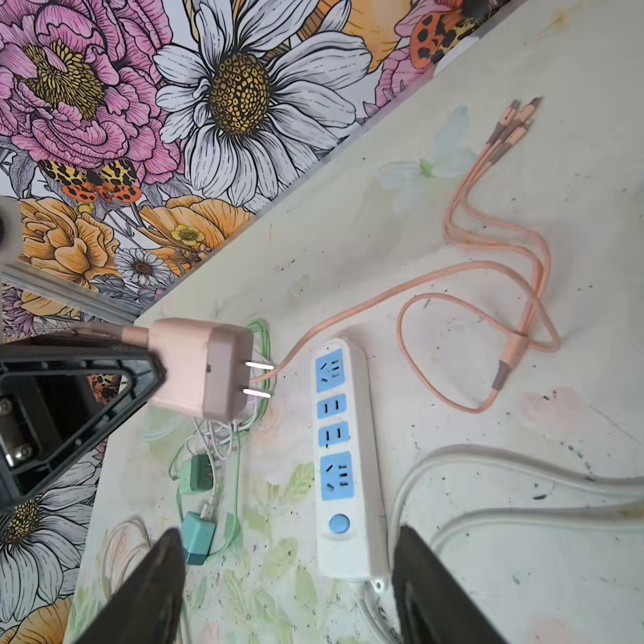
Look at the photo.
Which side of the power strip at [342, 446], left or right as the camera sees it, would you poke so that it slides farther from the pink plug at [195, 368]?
left
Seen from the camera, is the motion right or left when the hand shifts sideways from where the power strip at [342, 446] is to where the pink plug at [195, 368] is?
left
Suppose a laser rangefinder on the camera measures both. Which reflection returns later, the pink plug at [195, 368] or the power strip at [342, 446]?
the power strip
